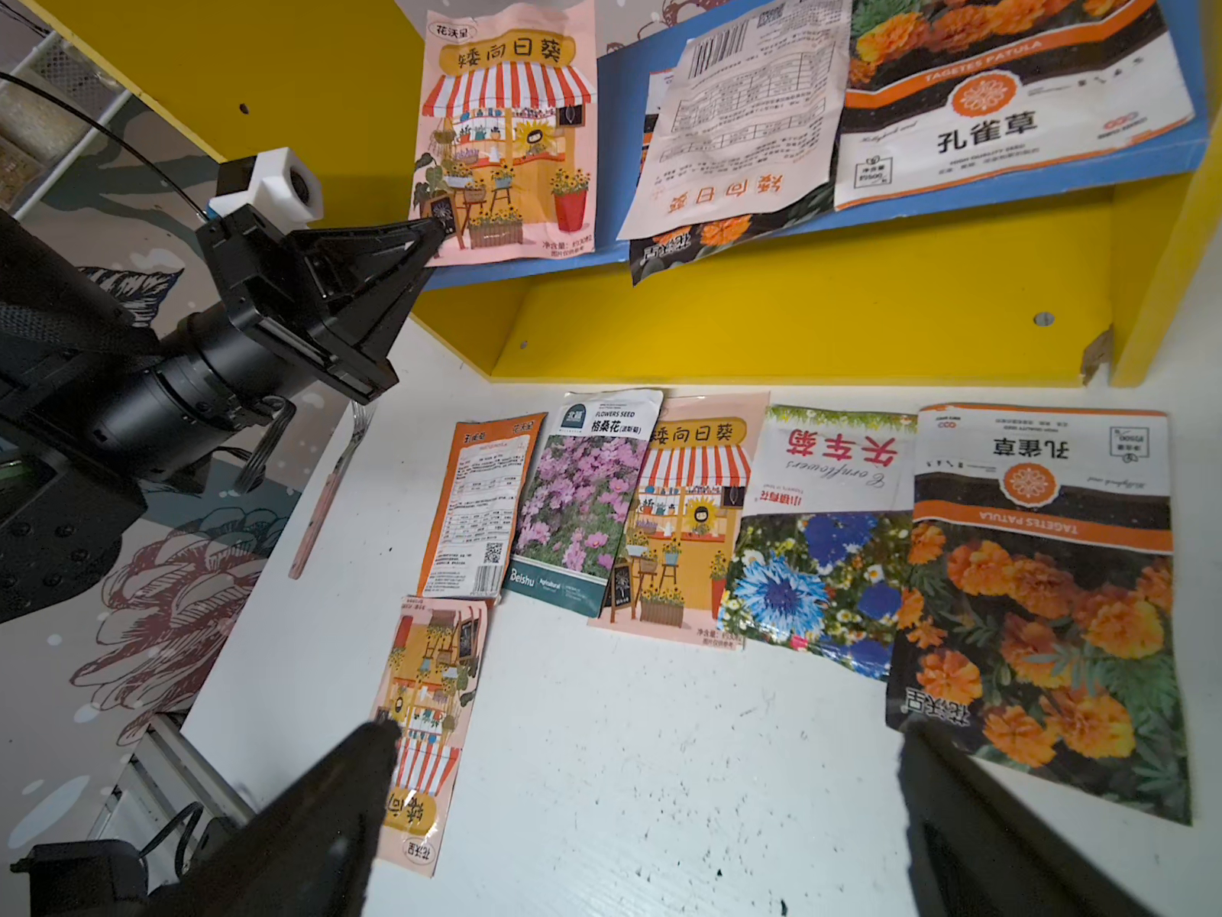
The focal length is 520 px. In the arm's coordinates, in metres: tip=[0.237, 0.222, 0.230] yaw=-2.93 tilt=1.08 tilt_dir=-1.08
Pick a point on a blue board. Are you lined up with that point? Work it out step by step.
Blue board: at (1168, 154)
Going straight down, the gripper lands at: (838, 776)
Gap right in the picture ≈ 0.162 m
Gap up in the picture ≈ 0.167 m
Picture right, in the arm's axes = (cos(yaw), sin(yaw)) = (cos(-2.93), sin(-2.93)) = (-0.978, -0.210)
Picture up, in the arm's axes = (-sin(yaw), cos(yaw)) = (0.210, -0.978)
Move = gap right × picture right + gap up × picture up = 0.162 × (-0.978, -0.210) + 0.167 × (0.210, -0.978) = (-0.123, -0.197) m
Goal = tip + move = (0.237, 0.222) + (-0.123, -0.197) = (0.114, 0.025) m
Length of the move = √((-0.123)² + (-0.197)²) = 0.232 m
Lined up (within 0.02 m)? 0.232 ≥ 0.02, so no
